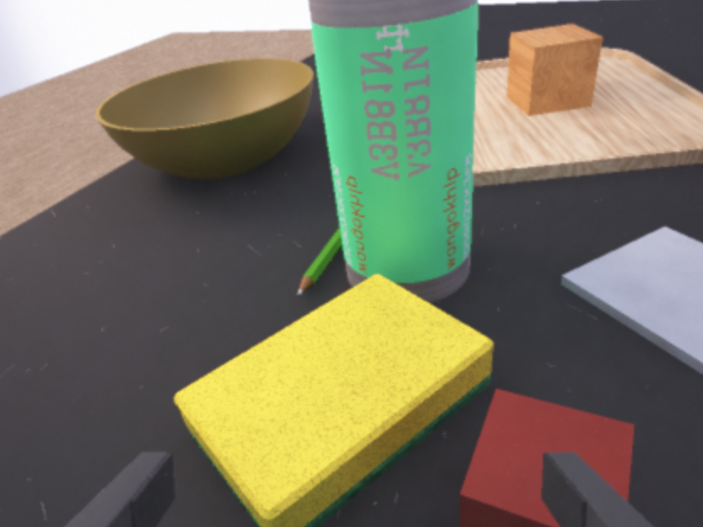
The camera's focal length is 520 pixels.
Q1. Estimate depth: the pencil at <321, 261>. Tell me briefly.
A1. In this image, the depth of the pencil at <321, 261> is roughly 29.9cm.

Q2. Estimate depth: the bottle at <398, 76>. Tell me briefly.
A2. In this image, the depth of the bottle at <398, 76> is roughly 20.5cm.

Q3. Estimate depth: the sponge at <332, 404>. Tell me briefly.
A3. In this image, the depth of the sponge at <332, 404> is roughly 18.9cm.

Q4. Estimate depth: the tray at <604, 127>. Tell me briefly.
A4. In this image, the depth of the tray at <604, 127> is roughly 41.7cm.

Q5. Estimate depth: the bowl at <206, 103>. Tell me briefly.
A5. In this image, the depth of the bowl at <206, 103> is roughly 50.0cm.

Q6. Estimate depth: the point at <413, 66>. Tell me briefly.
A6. In this image, the depth of the point at <413, 66> is roughly 20.3cm.

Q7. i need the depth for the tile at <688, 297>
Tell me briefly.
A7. The estimated depth of the tile at <688, 297> from the camera is 24.4cm.

